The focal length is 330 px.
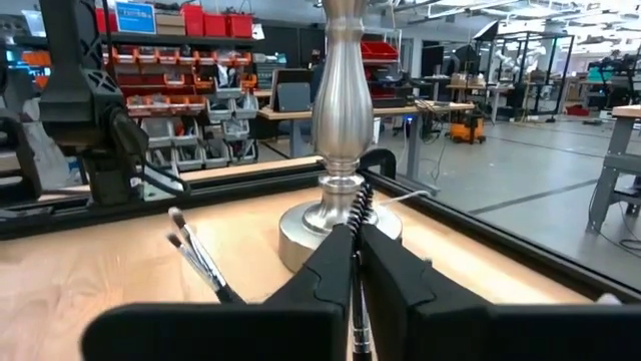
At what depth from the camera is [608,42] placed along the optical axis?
13.922 ft

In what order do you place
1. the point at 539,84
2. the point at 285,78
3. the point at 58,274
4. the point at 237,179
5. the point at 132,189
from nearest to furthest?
the point at 58,274
the point at 132,189
the point at 237,179
the point at 285,78
the point at 539,84

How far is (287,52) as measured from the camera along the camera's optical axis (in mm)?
3862

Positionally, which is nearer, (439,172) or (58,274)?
(58,274)

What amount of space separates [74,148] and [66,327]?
0.745 feet

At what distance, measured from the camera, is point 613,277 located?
10.53 inches

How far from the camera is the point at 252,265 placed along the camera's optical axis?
315 mm

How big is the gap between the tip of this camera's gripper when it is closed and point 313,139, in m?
0.21

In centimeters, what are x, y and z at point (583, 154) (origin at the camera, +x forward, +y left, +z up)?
(387.0, -317.2, 32.4)

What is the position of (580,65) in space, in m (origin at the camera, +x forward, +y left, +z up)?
(4.481, -3.631, 1.629)

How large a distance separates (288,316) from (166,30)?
203.7cm

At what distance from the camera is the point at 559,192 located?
8.945 ft

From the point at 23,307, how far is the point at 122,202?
173mm

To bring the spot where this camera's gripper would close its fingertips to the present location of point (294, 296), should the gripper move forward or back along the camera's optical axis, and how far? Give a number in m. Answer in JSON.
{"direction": "back", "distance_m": 0.049}

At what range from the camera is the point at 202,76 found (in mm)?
1869

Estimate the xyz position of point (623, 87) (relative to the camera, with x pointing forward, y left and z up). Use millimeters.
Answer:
(4228, -3991, 1243)

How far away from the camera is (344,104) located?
282 mm

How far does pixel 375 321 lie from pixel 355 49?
0.25m

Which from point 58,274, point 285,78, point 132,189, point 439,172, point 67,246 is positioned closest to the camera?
point 58,274

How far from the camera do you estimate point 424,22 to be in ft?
15.25

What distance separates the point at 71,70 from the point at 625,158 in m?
2.60

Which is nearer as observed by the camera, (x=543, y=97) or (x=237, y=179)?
(x=237, y=179)

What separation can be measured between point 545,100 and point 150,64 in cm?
519.1

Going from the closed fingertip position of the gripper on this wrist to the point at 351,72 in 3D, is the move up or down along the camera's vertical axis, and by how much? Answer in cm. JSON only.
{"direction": "up", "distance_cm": 11.3}

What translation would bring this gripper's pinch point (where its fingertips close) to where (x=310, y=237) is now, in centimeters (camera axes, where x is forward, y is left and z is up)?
(19.4, 2.1, -3.3)

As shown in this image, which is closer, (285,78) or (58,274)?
(58,274)

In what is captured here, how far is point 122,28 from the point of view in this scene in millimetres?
1616
